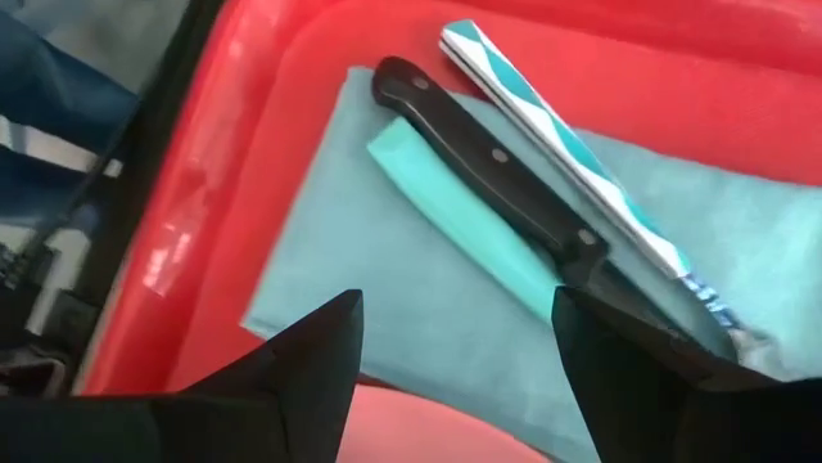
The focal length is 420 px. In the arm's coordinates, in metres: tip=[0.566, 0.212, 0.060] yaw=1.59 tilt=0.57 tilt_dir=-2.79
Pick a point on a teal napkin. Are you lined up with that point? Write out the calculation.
Teal napkin: pixel (460, 346)
Where the gripper would land: (472, 305)
Offset right in the picture ≈ -0.004 m
Offset up in the picture ≈ -0.015 m
Picture right, in the arm's axes = (cos(yaw), sin(yaw)) = (cos(1.59), sin(1.59)) = (-0.019, 1.000)
Picture up, in the arm's axes = (-sin(yaw), cos(yaw)) = (-1.000, -0.019)
Move = offset right · picture right + offset up · picture up = -0.004 · (-0.019, 1.000) + (-0.015) · (-1.000, -0.019) = (0.015, -0.004) m
Goal = tip + move = (0.566, 0.212) + (0.015, -0.004) = (0.581, 0.208) m
Distance to move = √(0.015² + (-0.004)²) = 0.016 m
Lined up (within 0.02 m)? 0.016 < 0.02, so yes
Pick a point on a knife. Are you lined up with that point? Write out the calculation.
Knife: pixel (475, 154)
Where the gripper would land: (472, 305)
Offset right in the picture ≈ 0.003 m
Offset up in the picture ≈ 0.053 m
Picture right, in the arm's axes = (cos(yaw), sin(yaw)) = (cos(1.59), sin(1.59)) = (-0.019, 1.000)
Picture up, in the arm's axes = (-sin(yaw), cos(yaw)) = (-1.000, -0.019)
Move = offset right · picture right + offset up · picture up = 0.003 · (-0.019, 1.000) + 0.053 · (-1.000, -0.019) = (-0.053, 0.002) m
Goal = tip + move = (0.566, 0.212) + (-0.053, 0.002) = (0.513, 0.214) m
Distance to move = √((-0.053)² + 0.002²) = 0.053 m
Lined up (within 0.02 m)? 0.053 ≥ 0.02, so no
